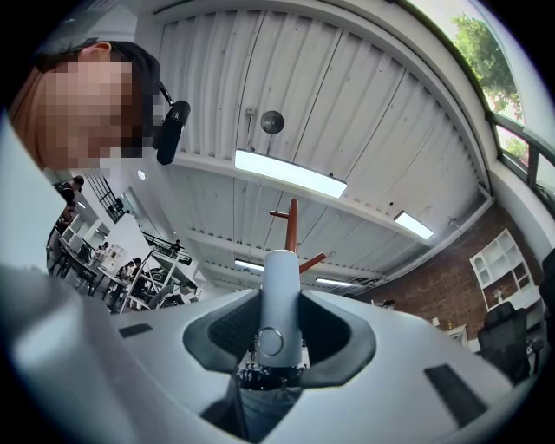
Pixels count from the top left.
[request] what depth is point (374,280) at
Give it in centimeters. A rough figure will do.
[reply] 356 centimeters
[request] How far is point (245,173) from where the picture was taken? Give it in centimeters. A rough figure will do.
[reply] 151 centimeters
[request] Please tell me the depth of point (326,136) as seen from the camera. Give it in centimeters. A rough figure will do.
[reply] 128 centimeters
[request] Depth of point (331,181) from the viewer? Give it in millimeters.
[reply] 1296 millimeters
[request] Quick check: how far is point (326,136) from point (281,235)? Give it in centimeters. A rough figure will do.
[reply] 194 centimeters
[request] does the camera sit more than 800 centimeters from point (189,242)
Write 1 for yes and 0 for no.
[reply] 0
